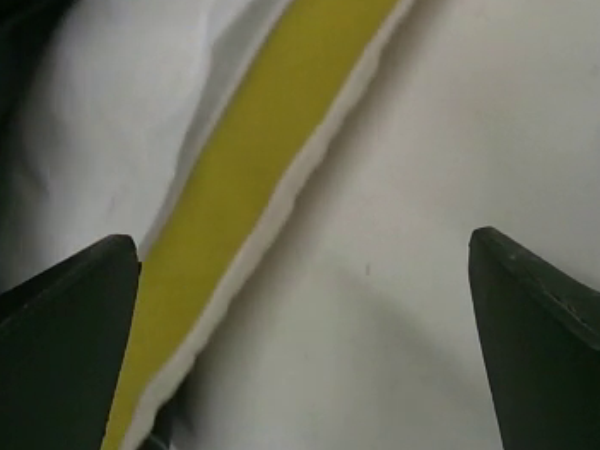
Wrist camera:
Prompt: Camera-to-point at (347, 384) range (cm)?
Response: 24.2 cm

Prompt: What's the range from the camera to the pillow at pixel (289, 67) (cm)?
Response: 18.3 cm

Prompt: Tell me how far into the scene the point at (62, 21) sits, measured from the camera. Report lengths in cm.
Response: 21.5 cm

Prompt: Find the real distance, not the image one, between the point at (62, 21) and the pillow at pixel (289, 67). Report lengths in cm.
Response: 8.4 cm

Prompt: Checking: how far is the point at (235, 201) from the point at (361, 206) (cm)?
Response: 6.7 cm

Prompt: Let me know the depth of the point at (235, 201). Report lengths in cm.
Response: 19.9 cm

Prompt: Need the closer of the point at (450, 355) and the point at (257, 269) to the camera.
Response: the point at (450, 355)

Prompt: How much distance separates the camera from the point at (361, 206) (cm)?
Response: 25.2 cm

